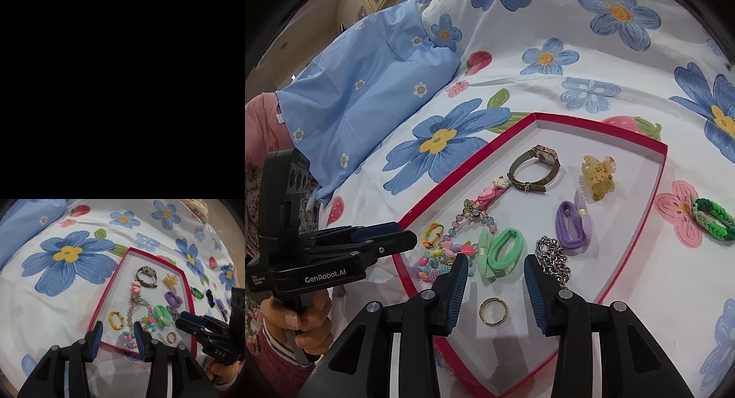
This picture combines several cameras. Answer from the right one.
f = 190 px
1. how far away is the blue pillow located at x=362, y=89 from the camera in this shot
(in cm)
approx. 45.8 cm
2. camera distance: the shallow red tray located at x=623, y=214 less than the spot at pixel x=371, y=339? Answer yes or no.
no
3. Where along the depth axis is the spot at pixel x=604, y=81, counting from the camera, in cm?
approx. 24.0 cm
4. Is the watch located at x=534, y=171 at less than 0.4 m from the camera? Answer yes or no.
yes
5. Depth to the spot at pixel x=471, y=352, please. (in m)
approx. 0.116 m
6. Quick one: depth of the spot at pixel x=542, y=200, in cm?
approx. 18.9 cm
